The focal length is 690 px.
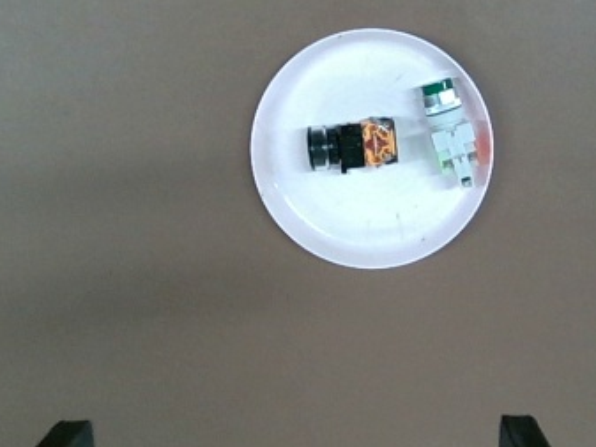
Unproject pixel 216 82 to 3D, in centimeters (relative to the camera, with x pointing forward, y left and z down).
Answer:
(53.3, 6.3, -11.1)

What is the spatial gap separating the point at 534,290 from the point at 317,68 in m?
0.249

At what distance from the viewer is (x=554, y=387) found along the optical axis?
565 millimetres

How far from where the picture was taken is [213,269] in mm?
572

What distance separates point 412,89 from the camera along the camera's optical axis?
515mm

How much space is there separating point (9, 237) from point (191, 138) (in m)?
0.177

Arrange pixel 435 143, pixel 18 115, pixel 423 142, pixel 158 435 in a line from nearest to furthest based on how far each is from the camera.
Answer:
1. pixel 435 143
2. pixel 423 142
3. pixel 18 115
4. pixel 158 435

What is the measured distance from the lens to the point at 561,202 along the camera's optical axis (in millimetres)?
526

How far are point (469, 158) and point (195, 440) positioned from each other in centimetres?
33.9

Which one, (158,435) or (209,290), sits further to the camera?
(158,435)

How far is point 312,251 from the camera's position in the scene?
54.5 centimetres

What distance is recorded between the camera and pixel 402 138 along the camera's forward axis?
0.525m

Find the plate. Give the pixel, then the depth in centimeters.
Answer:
(305, 225), 54.8 centimeters

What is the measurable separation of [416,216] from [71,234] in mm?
282

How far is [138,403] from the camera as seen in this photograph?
1.999 ft

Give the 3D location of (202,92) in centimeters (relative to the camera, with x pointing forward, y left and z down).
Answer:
(53.6, 7.4, -10.3)

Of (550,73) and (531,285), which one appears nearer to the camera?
(550,73)

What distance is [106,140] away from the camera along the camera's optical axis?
554 mm
